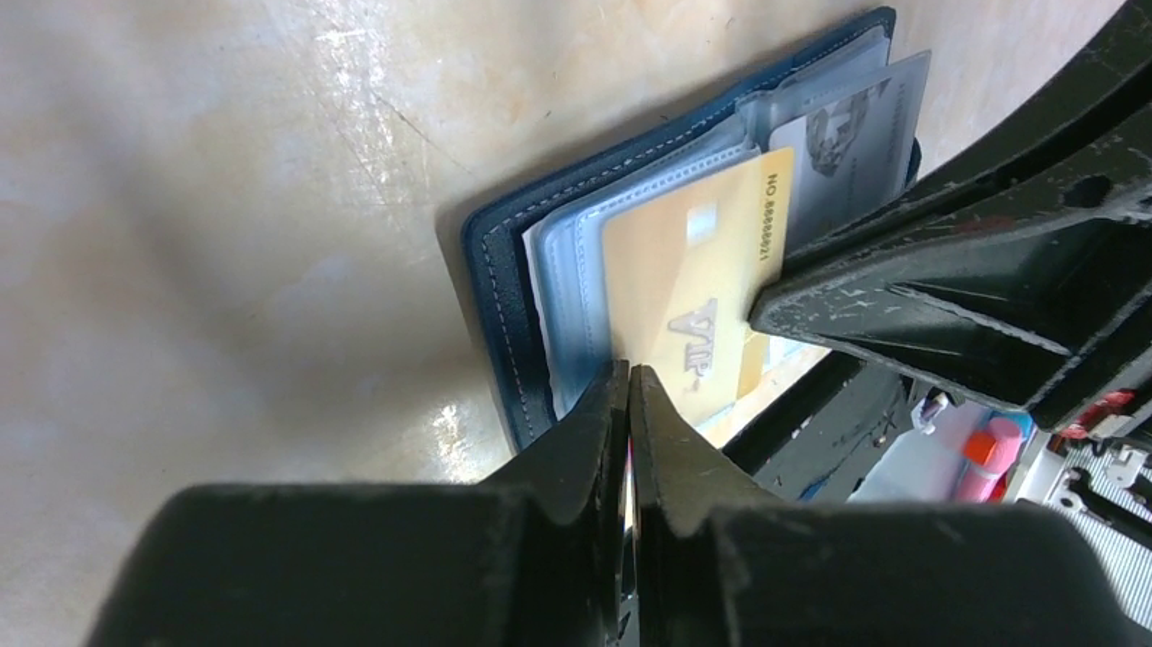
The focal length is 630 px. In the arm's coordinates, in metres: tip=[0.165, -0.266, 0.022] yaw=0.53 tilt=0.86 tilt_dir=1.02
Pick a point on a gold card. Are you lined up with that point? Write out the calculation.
Gold card: at (696, 242)
Going straight down, the gripper lands at: (591, 362)
Offset right in the image ≈ 0.020 m
Offset up in the image ≈ 0.031 m
Image right, in the arm's axes = (cos(yaw), sin(yaw)) = (cos(0.53), sin(0.53)) = (0.863, 0.506)
Image up, in the arm's axes = (-sin(yaw), cos(yaw)) = (-0.506, 0.863)
Move = offset right × image right + offset up × image up = 0.020 × (0.863, 0.506) + 0.031 × (-0.506, 0.863) = (0.002, 0.037) m
Target = tip + move = (0.165, -0.266) + (0.002, 0.037) = (0.167, -0.229) m
Length of the move = √(0.002² + 0.037²) = 0.037 m
Lined up (within 0.02 m)? 0.037 ≥ 0.02, so no
